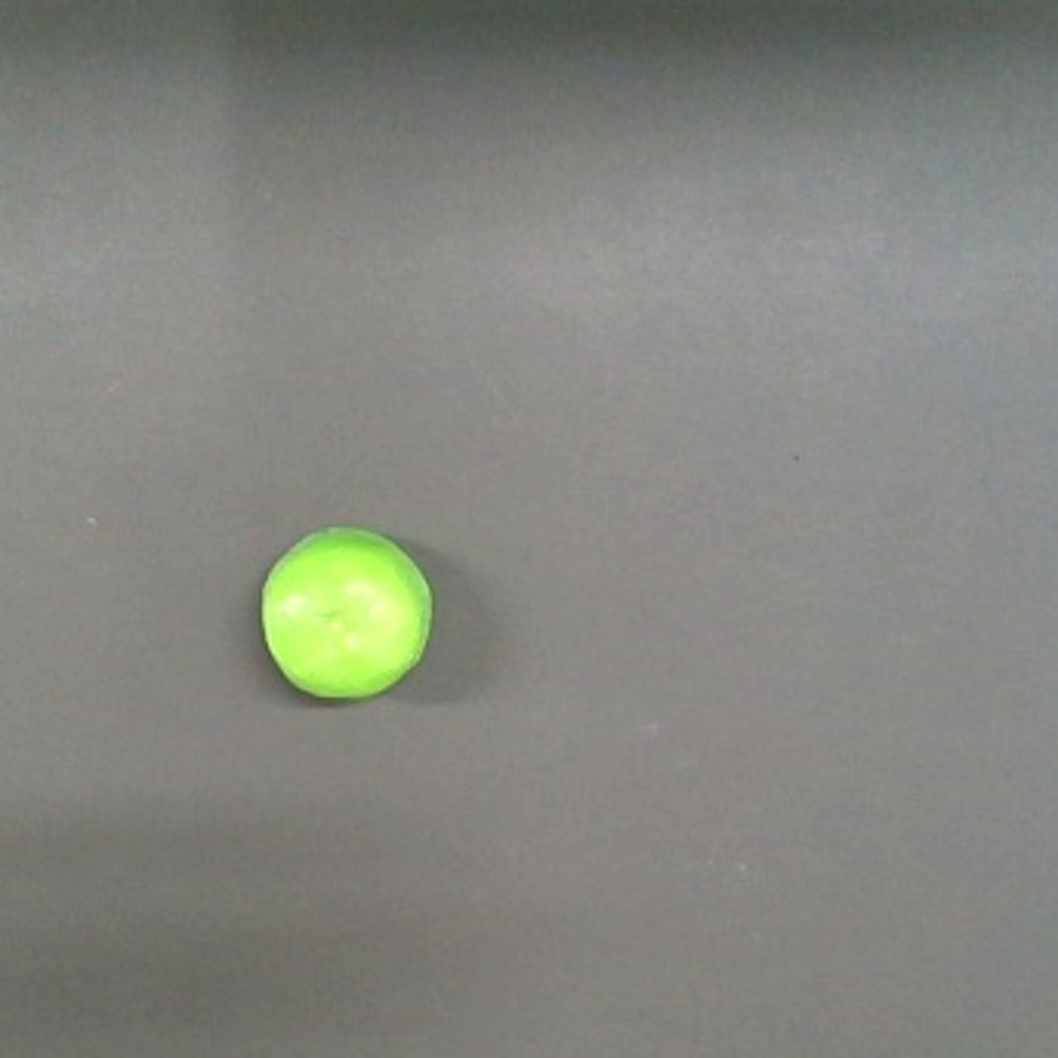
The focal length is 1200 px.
Side to side, the width of the apple is about 7.8cm.
